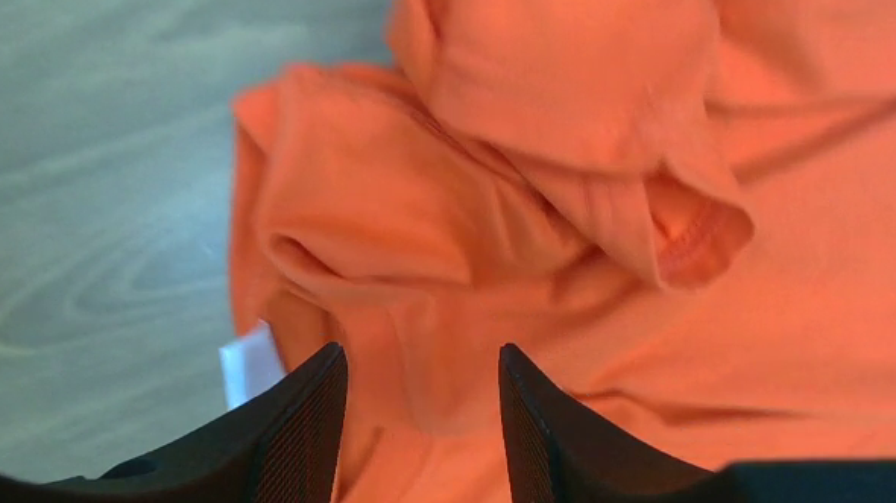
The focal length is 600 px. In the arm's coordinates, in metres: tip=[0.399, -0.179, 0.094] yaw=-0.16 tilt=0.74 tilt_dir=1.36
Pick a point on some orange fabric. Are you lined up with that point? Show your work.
Orange fabric: at (634, 161)
Spot straight below the gripper: (421, 310)
Gap right in the image: about 0.058 m
Gap up in the image: about 0.046 m
Image right, in the arm's axes = (cos(yaw), sin(yaw)) = (cos(-0.16), sin(-0.16)) = (0.987, -0.159)
Image up, in the arm's axes = (-sin(yaw), cos(yaw)) = (0.159, 0.987)
Move = gap right * image right + gap up * image up = 0.058 * (0.987, -0.159) + 0.046 * (0.159, 0.987) = (0.065, 0.036) m
New position = tip + move = (0.399, -0.179) + (0.065, 0.036) = (0.464, -0.143) m
Distance to move = sqrt(0.065^2 + 0.036^2) = 0.074 m
Lined up (within 0.02 m)? 0.074 >= 0.02, so no
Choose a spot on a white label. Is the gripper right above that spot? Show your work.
White label: at (252, 370)
Spot straight below the gripper: (421, 310)
Gap right in the image: about -0.056 m
Gap up in the image: about -0.018 m
Image right, in the arm's axes = (cos(yaw), sin(yaw)) = (cos(-0.16), sin(-0.16)) = (0.987, -0.159)
Image up, in the arm's axes = (-sin(yaw), cos(yaw)) = (0.159, 0.987)
Move = gap right * image right + gap up * image up = -0.056 * (0.987, -0.159) + (-0.018) * (0.159, 0.987) = (-0.058, -0.009) m
New position = tip + move = (0.399, -0.179) + (-0.058, -0.009) = (0.341, -0.188) m
Distance to move = sqrt((-0.058)^2 + (-0.009)^2) = 0.059 m
Lined up (within 0.02 m)? 0.059 >= 0.02, so no
